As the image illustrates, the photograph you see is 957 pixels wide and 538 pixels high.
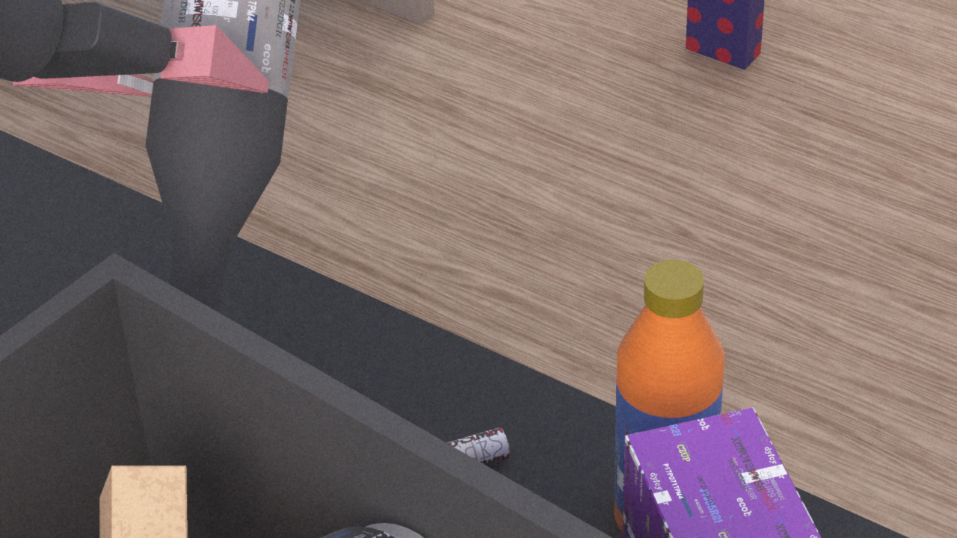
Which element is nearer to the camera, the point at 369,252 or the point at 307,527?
the point at 307,527

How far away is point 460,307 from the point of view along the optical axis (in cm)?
248.8

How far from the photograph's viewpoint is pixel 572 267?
2536mm

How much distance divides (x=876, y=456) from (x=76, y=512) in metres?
1.41

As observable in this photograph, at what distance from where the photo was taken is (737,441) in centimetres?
96.0

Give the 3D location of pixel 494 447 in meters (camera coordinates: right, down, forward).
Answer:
(0.009, 0.102, 1.169)

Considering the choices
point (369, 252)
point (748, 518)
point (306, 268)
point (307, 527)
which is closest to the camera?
point (748, 518)

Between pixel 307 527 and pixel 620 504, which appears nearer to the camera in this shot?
pixel 307 527

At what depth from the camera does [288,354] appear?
937 millimetres

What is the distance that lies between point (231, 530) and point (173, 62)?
24.3cm

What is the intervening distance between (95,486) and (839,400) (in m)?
1.45

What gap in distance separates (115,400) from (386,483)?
0.18 m

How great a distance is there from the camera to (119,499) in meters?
0.89

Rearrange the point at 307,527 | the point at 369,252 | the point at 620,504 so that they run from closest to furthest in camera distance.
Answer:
the point at 307,527 → the point at 620,504 → the point at 369,252

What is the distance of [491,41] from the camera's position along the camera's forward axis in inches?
114.04

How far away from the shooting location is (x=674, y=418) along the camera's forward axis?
3.472ft

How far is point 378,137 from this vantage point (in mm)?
2742

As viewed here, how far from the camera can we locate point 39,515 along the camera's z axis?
1.01 m

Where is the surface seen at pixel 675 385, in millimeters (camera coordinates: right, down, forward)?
(101, 60, 1045)

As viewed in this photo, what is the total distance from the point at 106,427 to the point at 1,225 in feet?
1.21

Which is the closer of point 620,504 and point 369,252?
point 620,504

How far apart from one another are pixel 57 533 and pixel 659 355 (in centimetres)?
31.6

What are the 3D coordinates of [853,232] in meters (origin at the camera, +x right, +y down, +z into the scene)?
(0.470, -0.046, 2.568)
